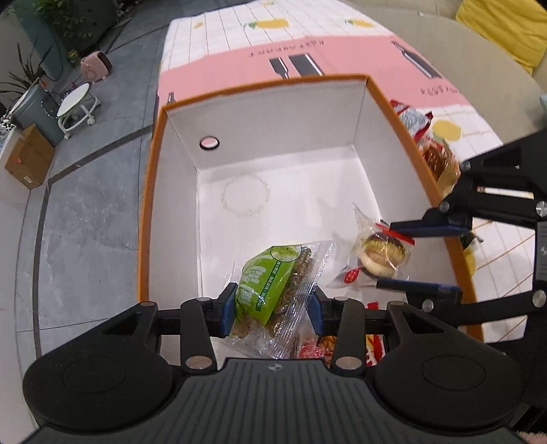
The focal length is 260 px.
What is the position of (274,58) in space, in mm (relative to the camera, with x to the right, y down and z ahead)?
(0, -334, 423)

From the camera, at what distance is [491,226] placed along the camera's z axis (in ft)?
0.825

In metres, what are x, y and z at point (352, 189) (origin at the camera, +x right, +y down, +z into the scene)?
(0.091, -0.045, 0.287)

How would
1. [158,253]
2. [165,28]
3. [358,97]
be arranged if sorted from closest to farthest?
1. [158,253]
2. [358,97]
3. [165,28]

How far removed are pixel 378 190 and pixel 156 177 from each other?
0.736 feet

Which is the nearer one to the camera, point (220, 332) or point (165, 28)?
point (220, 332)

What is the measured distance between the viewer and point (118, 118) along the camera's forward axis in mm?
1031

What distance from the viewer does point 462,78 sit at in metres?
0.394

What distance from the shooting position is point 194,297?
23.9cm

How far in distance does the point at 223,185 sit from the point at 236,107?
10.0 cm

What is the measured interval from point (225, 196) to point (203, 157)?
0.180ft

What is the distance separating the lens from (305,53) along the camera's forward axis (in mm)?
425

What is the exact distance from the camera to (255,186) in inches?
11.75

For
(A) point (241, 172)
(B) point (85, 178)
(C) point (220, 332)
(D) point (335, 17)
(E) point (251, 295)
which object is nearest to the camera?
(C) point (220, 332)

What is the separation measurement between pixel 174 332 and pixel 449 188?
31.1 centimetres

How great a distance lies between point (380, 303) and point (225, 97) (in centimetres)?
24.9

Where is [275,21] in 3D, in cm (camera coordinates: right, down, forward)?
(0.2, -55.1, 51.6)

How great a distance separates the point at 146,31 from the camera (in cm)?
164.8

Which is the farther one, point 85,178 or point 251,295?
point 85,178

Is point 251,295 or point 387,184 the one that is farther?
point 387,184

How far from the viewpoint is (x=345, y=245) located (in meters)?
0.262

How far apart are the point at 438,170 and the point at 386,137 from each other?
0.100m

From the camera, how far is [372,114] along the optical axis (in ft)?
0.746
